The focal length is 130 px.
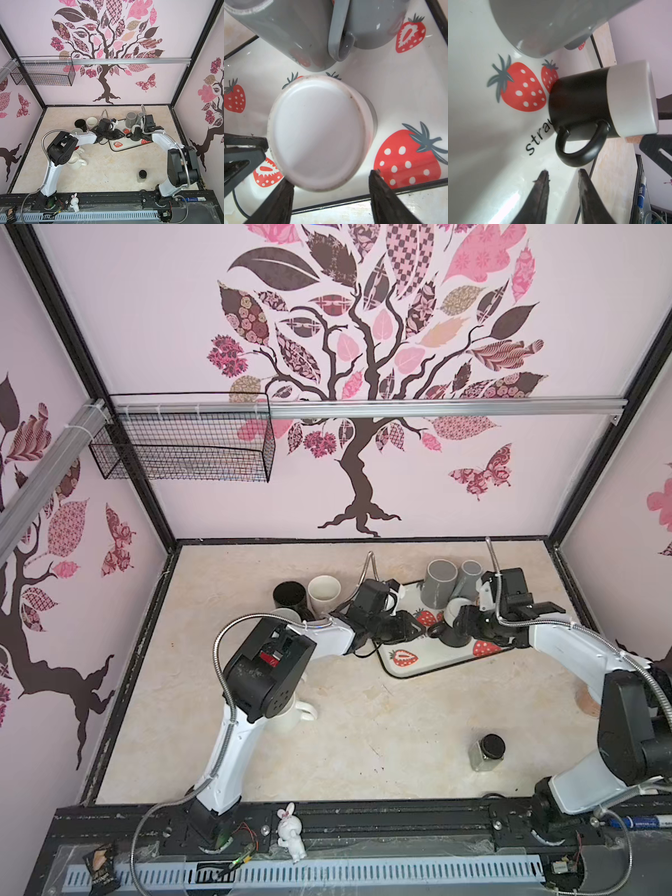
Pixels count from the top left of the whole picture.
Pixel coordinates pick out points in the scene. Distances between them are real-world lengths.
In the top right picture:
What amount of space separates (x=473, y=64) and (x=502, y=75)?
0.023 m

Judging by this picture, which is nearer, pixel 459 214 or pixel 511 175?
pixel 459 214

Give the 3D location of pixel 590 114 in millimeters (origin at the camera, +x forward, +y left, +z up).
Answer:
(124, -30, -2)

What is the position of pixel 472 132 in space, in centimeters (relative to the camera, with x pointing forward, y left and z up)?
(9.3, 6.3, -1.4)

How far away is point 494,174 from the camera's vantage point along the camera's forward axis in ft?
0.337

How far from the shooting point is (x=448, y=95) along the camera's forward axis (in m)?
0.083

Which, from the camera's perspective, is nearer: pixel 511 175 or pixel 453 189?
pixel 453 189

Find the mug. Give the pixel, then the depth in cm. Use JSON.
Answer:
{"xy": [584, 100], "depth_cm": 12.6}

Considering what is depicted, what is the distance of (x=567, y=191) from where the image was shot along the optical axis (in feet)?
0.556

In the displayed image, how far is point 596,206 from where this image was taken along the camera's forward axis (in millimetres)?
65

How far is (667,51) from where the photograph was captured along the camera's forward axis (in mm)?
390

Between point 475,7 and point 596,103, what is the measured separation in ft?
0.413

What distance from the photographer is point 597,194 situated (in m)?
0.073

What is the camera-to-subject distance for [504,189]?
108mm

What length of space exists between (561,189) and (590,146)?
0.291 ft

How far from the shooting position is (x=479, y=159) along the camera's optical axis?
95 millimetres

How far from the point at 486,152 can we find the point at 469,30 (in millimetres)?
88

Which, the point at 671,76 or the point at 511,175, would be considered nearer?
the point at 511,175
